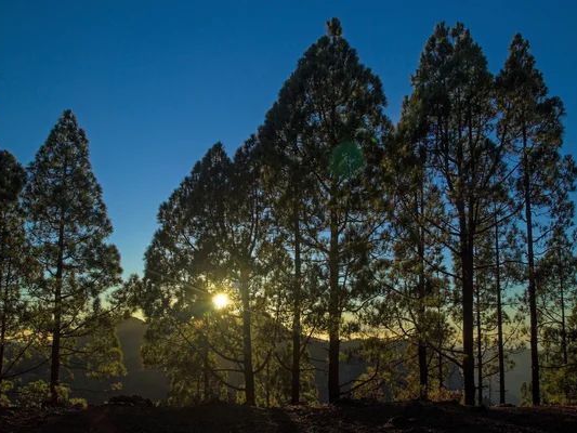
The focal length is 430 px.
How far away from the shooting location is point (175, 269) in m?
16.4

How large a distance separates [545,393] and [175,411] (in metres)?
29.5

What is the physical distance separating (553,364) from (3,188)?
26.3m

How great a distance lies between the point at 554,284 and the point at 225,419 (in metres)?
12.1

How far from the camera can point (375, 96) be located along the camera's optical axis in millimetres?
13534

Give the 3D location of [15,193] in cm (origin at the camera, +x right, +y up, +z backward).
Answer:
(-768, 66, -1233)

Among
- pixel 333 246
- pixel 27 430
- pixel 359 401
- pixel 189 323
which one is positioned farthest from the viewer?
pixel 189 323

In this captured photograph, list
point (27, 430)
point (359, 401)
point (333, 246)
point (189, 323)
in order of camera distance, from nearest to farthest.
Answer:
point (27, 430) → point (359, 401) → point (333, 246) → point (189, 323)

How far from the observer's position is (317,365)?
71.9 metres

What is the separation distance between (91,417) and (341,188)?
28.1 ft

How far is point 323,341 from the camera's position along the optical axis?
14493mm

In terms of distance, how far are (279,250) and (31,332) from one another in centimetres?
989

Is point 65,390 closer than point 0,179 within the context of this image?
No

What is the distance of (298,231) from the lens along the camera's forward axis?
1379cm

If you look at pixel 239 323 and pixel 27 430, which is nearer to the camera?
pixel 27 430

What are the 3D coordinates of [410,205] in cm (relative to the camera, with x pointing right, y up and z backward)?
(360, 33, -1272)

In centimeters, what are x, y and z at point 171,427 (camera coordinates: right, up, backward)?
(-244, -439, -908)

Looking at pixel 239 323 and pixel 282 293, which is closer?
pixel 282 293

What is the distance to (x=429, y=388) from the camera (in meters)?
20.0

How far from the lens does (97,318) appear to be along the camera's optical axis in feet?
57.7

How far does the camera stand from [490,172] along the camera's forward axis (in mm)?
11892

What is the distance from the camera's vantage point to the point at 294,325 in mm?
13670

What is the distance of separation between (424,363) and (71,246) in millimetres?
14801
